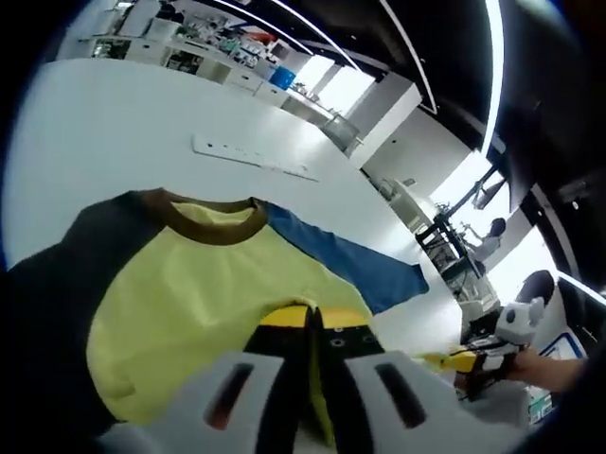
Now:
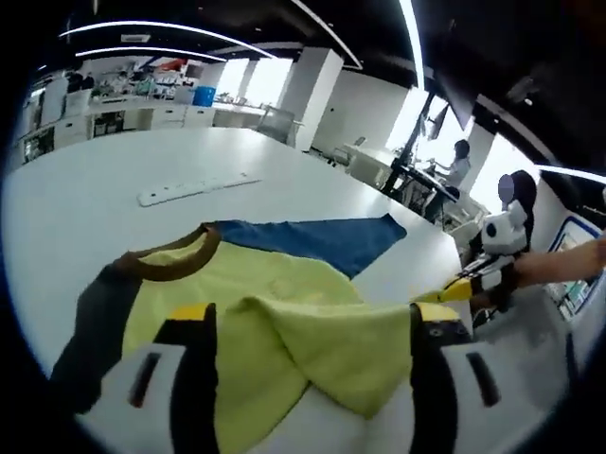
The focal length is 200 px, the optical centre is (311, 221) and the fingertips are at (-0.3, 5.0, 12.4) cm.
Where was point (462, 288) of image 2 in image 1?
[466, 360]
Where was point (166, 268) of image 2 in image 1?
[197, 226]
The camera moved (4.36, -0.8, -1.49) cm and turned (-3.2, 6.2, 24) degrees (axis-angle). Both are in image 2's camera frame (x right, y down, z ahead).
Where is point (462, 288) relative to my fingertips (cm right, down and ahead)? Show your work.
Match in image 1: (466, 360)
Lens distortion: too large to triangulate
Depth ~ 22.7 cm
Right of the camera ~ 22.9 cm
Down from the camera ~ 10.1 cm
From the fingertips = (right, down, depth) - fingertips = (22.9, 10.1, 22.7) - (-0.3, 5.0, 12.4) = (23.2, 5.1, 10.3) cm
Between the fingers? no
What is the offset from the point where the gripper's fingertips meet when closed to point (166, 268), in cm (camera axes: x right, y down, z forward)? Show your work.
Match in image 1: (197, 226)
Lens distortion: too large to triangulate
Depth ~ 17.5 cm
Right of the camera ~ -16.2 cm
Down from the camera ~ 5.2 cm
From the fingertips = (right, down, depth) - fingertips = (-16.2, 5.2, 17.5) - (-0.3, 5.0, 12.4) = (-15.9, 0.2, 5.1) cm
Between the fingers? no
